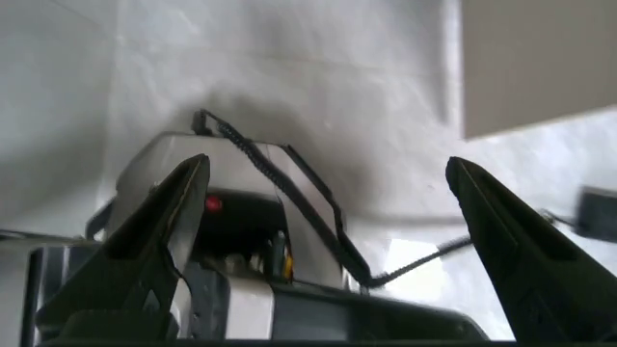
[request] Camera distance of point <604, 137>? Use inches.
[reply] 26.1 inches
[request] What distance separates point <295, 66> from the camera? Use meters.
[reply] 0.778 meters
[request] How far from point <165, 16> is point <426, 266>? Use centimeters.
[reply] 92.8 centimeters
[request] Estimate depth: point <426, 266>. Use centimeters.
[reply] 75.3 centimeters
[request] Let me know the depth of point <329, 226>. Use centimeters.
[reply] 54.6 centimeters
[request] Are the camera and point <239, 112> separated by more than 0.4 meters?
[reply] Yes
